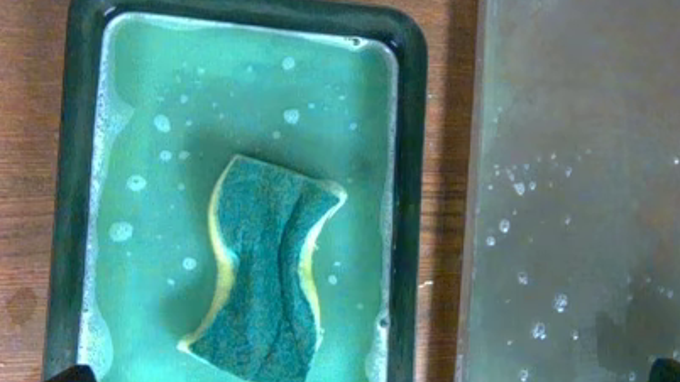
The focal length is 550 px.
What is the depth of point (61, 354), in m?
0.280
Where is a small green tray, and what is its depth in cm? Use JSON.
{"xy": [406, 232], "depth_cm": 33.0}
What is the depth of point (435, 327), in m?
0.348
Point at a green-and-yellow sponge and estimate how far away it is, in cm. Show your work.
Position in the image: (264, 271)
Endpoints: (241, 377), (287, 171)
Span in pixels = sqrt((287 - 241)**2 + (377 - 171)**2) = 211 px
Actual span ~ 11.6 cm
Depth = focal length * actual span / span in pixels = 550 * 11.6 / 211 = 30.2 cm
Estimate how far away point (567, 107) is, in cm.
38.5
